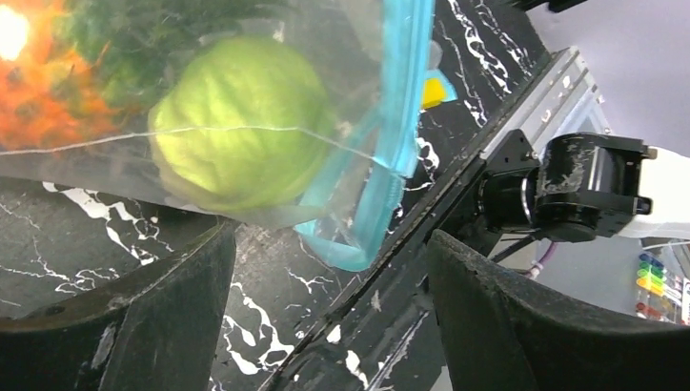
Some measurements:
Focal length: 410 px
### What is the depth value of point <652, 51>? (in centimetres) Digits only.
51.5

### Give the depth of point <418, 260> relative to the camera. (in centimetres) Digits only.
40.2

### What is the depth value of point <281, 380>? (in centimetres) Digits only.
31.8

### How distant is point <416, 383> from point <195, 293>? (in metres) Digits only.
0.327

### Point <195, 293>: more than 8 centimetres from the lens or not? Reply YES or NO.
YES.

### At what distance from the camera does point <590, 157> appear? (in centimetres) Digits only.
33.5

